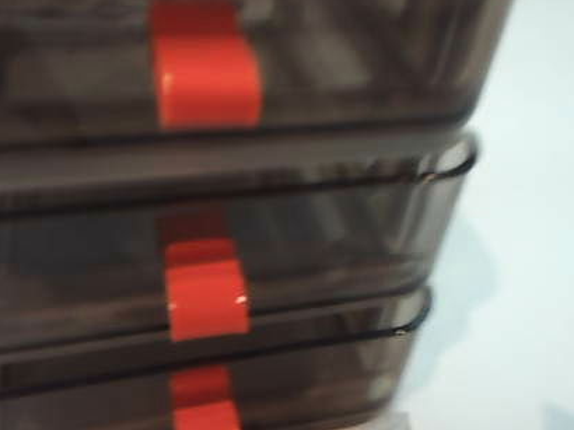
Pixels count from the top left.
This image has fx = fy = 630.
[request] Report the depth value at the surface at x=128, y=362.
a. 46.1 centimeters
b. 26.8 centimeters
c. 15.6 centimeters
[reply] c
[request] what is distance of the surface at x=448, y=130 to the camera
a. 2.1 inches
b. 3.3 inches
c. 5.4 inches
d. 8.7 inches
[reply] c
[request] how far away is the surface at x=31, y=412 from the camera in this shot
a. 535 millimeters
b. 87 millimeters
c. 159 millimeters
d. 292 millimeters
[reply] c
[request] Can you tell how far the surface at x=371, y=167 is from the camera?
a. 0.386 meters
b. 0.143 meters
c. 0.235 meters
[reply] b
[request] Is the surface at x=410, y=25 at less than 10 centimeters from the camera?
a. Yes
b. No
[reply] b
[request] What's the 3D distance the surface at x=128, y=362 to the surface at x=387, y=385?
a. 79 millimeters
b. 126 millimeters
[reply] a
